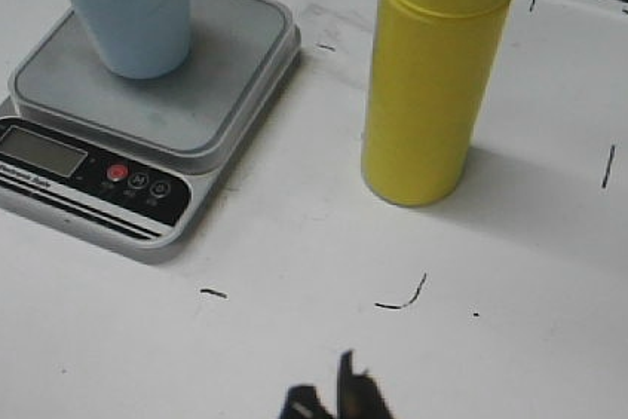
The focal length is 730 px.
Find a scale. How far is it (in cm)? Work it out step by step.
Position in the image: (115, 159)
Edge pixels: (39, 44), (231, 163)
Apparent size = sqrt((231 - 39)^2 + (163 - 44)^2) = 226 px
Actual size: about 14.7 cm
Distance = focal length * actual size / apparent size = 730 * 14.7 / 226 = 47.5 cm
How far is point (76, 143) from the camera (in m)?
0.441
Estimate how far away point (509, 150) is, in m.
0.474
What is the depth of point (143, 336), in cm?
39.5
